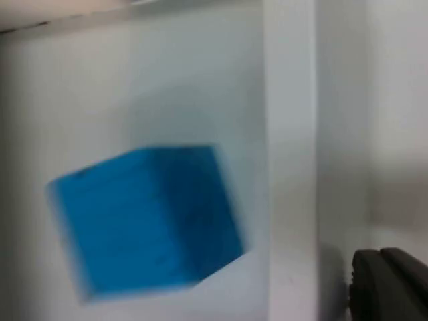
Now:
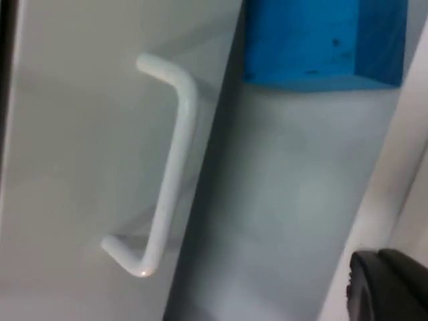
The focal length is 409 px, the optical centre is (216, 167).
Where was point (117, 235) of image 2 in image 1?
out of view
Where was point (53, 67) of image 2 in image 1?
out of view
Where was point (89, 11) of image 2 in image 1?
out of view
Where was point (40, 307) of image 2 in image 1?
out of view
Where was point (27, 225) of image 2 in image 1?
out of view
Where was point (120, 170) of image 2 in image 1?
out of view
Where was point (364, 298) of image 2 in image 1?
on the gripper
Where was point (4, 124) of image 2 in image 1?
out of view
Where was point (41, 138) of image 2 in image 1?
out of view
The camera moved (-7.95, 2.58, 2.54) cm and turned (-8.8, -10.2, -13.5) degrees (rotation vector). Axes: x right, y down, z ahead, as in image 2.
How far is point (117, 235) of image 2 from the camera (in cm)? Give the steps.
In image 1: out of view, so can't triangulate
Depth: about 15.5 cm
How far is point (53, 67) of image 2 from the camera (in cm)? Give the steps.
In image 1: out of view, so can't triangulate
Depth: about 11.9 cm
